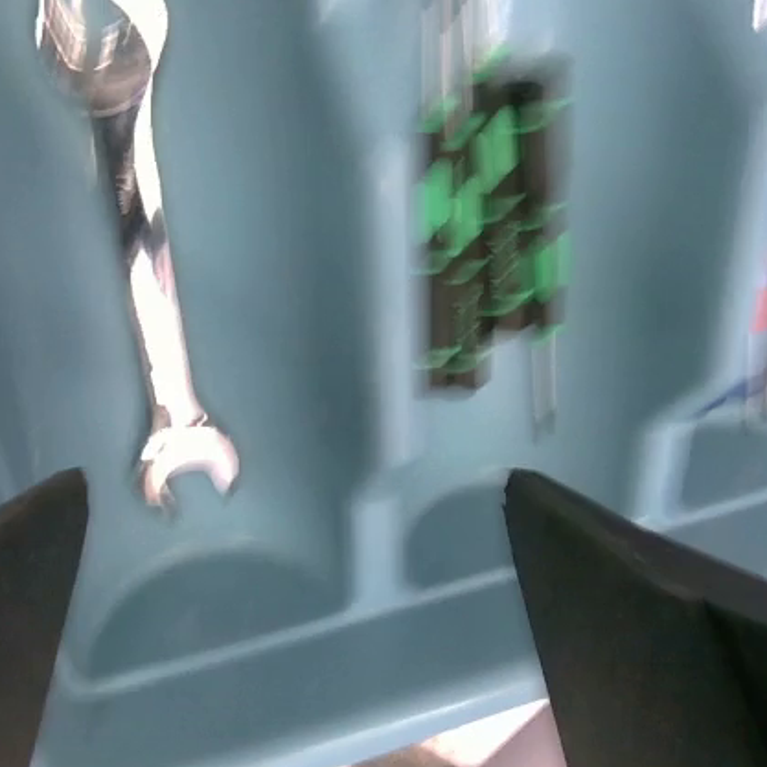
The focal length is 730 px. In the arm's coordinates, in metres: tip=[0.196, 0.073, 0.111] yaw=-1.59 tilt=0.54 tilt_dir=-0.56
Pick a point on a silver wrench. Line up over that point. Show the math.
Silver wrench: pixel (146, 276)
Where the gripper would land: (198, 324)
Error right in the image ≈ -0.016 m
Error up in the image ≈ 0.018 m
Image right, in the arm's axes = (cos(yaw), sin(yaw)) = (cos(-1.59), sin(-1.59)) = (-0.019, -1.000)
Image up, in the arm's axes = (-sin(yaw), cos(yaw)) = (1.000, -0.019)
Move = error right · image right + error up · image up = -0.016 · (-0.019, -1.000) + 0.018 · (1.000, -0.019) = (0.018, 0.016) m
New position = tip + move = (0.196, 0.073) + (0.018, 0.016) = (0.214, 0.089) m
Length of the move = √(0.018² + 0.016²) = 0.024 m
Lined up before the move (within 0.02 m)? 0.024 ≥ 0.02, so no
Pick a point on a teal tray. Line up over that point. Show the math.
Teal tray: pixel (311, 699)
Where the gripper would land: (198, 324)
Error right in the image ≈ 0.020 m
Error up in the image ≈ -0.117 m
Image right, in the arm's axes = (cos(yaw), sin(yaw)) = (cos(-1.59), sin(-1.59)) = (-0.019, -1.000)
Image up, in the arm's axes = (-sin(yaw), cos(yaw)) = (1.000, -0.019)
Move = error right · image right + error up · image up = 0.020 · (-0.019, -1.000) + (-0.117) · (1.000, -0.019) = (-0.117, -0.018) m
New position = tip + move = (0.196, 0.073) + (-0.117, -0.018) = (0.079, 0.055) m
Length of the move = √((-0.117)² + (-0.018)²) = 0.118 m
Lined up before the move (within 0.02 m)? 0.118 ≥ 0.02, so no
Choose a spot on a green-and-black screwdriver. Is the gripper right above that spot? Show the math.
Green-and-black screwdriver: pixel (495, 230)
Where the gripper would land: (198, 324)
Error right in the image ≈ 0.107 m
Error up in the image ≈ 0.027 m
Image right, in the arm's axes = (cos(yaw), sin(yaw)) = (cos(-1.59), sin(-1.59)) = (-0.019, -1.000)
Image up, in the arm's axes = (-sin(yaw), cos(yaw)) = (1.000, -0.019)
Move = error right · image right + error up · image up = 0.107 · (-0.019, -1.000) + 0.027 · (1.000, -0.019) = (0.025, -0.108) m
New position = tip + move = (0.196, 0.073) + (0.025, -0.108) = (0.221, -0.035) m
Length of the move = √(0.025² + (-0.108)²) = 0.111 m
Lined up (within 0.02 m)? 0.111 ≥ 0.02, so no
